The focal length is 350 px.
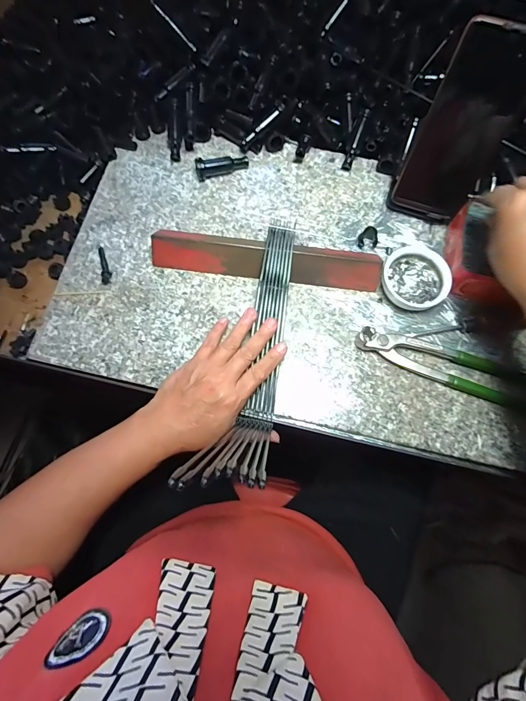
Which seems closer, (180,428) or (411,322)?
(180,428)

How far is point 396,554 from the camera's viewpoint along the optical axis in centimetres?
47.0

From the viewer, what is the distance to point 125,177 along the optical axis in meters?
0.456

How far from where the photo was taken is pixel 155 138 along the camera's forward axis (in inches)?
18.63

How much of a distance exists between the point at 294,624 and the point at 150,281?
0.351 m

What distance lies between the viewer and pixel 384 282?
0.403 m

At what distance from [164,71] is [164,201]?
0.170 meters

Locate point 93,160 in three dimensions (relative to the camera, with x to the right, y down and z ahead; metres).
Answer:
(-0.219, -0.246, 0.460)

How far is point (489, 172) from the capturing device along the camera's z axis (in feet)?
1.336

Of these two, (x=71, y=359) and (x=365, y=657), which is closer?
(x=365, y=657)

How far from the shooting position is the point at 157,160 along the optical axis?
1.520 ft

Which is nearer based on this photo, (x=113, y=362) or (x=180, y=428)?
(x=180, y=428)

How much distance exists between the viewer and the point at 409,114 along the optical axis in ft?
1.401

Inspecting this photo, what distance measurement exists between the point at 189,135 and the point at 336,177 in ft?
0.628

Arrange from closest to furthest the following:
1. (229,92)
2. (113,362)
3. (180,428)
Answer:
(180,428) < (113,362) < (229,92)

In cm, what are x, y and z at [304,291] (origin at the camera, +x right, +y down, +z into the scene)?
(4.8, -6.8, 41.3)

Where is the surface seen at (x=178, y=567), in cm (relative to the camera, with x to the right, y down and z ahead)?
(-6.3, 16.1, 26.3)

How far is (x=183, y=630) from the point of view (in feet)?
0.734

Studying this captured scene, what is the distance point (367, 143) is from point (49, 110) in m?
0.410

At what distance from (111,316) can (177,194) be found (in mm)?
178

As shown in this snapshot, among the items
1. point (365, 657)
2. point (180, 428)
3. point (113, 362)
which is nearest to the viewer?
point (365, 657)

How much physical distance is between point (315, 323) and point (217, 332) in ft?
0.363

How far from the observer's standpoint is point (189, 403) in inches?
13.49
